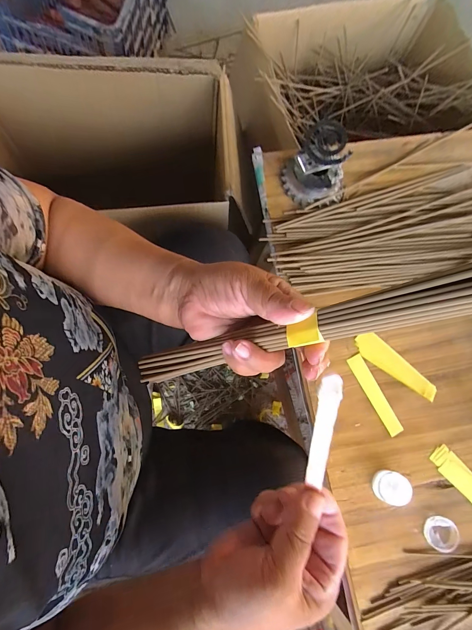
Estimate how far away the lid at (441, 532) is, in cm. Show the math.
Edges: (441, 516), (441, 553)
Real span ~ 4.6 cm
Span in pixels = 553 - 516 = 37 px
Focal length ~ 290 px
Distance from the camera = focal length * real span / span in pixels = 290 * 4.6 / 37 = 36.1 cm
